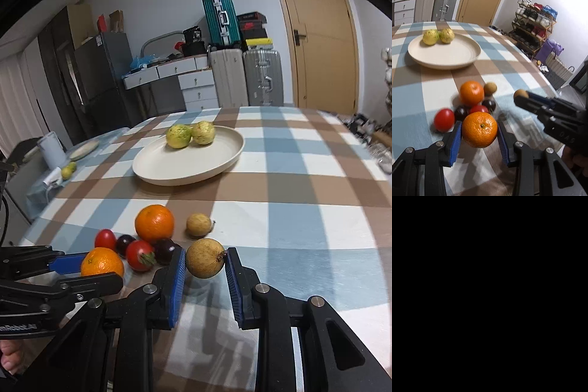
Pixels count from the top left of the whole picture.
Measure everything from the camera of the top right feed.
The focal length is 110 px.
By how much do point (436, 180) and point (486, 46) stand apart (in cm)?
40.0

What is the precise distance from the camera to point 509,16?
182.0cm

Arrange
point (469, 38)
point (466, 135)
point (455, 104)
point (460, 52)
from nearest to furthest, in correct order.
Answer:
1. point (466, 135)
2. point (455, 104)
3. point (460, 52)
4. point (469, 38)

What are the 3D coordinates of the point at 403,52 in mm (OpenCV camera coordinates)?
(-233, -124, 194)

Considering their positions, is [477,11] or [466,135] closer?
[466,135]

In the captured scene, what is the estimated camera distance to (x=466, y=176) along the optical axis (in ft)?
0.362

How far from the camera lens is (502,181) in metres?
0.120

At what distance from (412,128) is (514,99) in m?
0.163

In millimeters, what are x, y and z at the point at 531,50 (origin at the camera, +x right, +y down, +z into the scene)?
(668, -740, 1442)

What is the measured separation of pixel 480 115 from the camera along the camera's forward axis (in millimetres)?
112

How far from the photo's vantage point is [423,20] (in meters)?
1.063

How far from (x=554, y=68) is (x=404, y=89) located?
1.205 m

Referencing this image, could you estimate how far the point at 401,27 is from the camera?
28.1 cm

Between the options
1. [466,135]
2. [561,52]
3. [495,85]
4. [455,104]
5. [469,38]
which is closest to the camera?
[466,135]

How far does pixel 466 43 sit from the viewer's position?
11.75 inches

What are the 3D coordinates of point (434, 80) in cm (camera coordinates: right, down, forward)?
(-10.7, -3.3, 18.3)

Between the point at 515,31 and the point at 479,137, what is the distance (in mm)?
2049

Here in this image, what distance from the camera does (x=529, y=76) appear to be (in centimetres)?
33.6

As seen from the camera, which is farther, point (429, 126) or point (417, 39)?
point (417, 39)

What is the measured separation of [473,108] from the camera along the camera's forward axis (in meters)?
0.151

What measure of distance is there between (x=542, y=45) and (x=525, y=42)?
326mm

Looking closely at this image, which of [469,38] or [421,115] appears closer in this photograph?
[421,115]

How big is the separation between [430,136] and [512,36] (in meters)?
1.919
